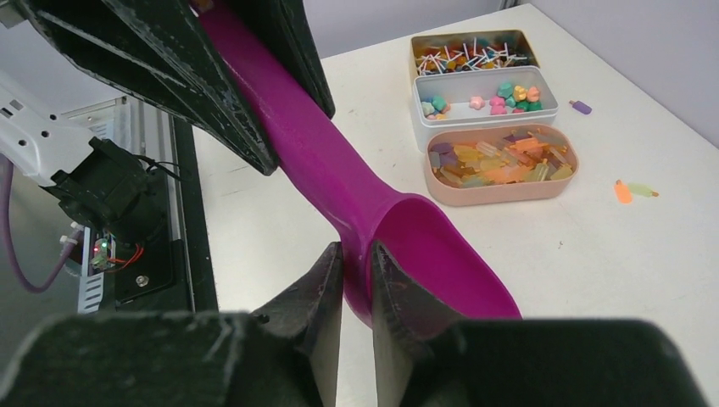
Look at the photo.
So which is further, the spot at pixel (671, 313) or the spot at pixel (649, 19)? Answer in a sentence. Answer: Depth comparison of the spot at pixel (671, 313) and the spot at pixel (649, 19): the farther is the spot at pixel (649, 19).
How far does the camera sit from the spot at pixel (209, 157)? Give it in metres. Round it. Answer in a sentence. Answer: As far as I can tell, the spot at pixel (209, 157) is 0.56 m from the camera.
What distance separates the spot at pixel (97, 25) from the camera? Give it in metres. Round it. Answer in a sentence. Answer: Along the camera's viewing axis, the spot at pixel (97, 25) is 0.11 m out.
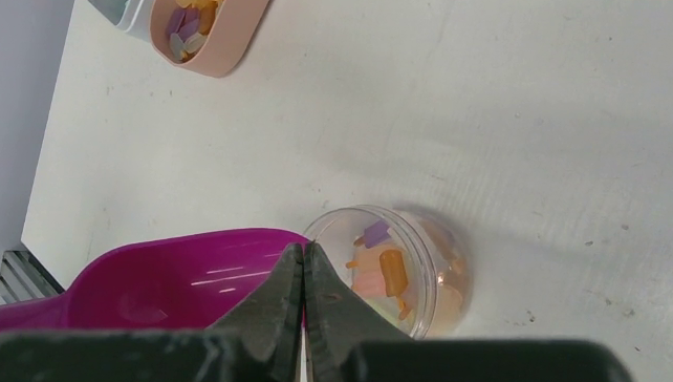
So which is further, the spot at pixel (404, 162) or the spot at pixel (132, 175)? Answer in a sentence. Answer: Depth comparison of the spot at pixel (404, 162) and the spot at pixel (132, 175): the farther is the spot at pixel (132, 175).
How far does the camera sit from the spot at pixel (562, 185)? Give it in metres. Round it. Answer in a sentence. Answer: As far as I can tell, the spot at pixel (562, 185) is 0.24 m from the camera.
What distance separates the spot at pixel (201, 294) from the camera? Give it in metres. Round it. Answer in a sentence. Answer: Along the camera's viewing axis, the spot at pixel (201, 294) is 0.19 m out.
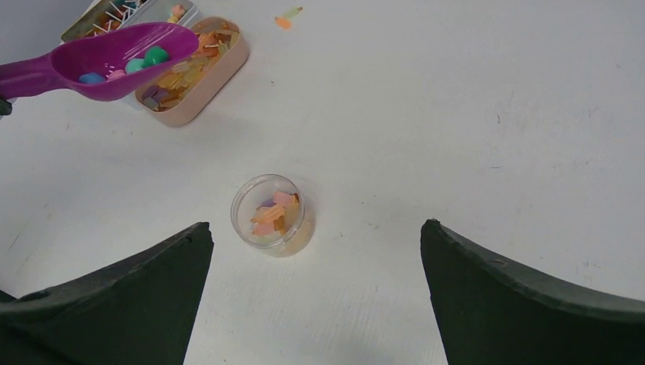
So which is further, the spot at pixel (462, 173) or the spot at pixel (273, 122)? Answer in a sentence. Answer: Depth comparison of the spot at pixel (462, 173) and the spot at pixel (273, 122): the farther is the spot at pixel (273, 122).
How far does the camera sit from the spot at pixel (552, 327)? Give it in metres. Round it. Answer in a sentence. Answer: As far as I can tell, the spot at pixel (552, 327) is 0.07 m from the camera.
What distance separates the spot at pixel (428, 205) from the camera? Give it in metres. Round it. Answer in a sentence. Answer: Along the camera's viewing axis, the spot at pixel (428, 205) is 0.41 m out.
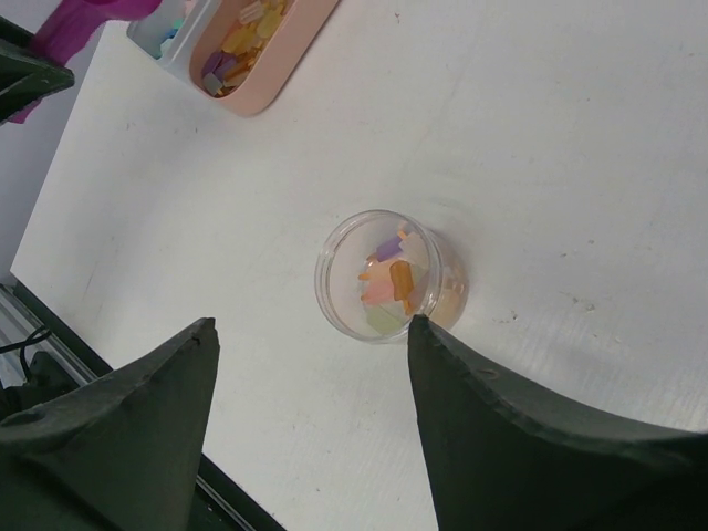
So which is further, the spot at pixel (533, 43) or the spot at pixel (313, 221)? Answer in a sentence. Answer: Depth comparison of the spot at pixel (533, 43) and the spot at pixel (313, 221): the farther is the spot at pixel (313, 221).
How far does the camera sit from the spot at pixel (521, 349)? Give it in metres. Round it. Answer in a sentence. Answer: As far as I can tell, the spot at pixel (521, 349) is 0.30 m from the camera.
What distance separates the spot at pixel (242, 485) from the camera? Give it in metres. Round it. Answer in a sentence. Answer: Along the camera's viewing axis, the spot at pixel (242, 485) is 0.38 m out.
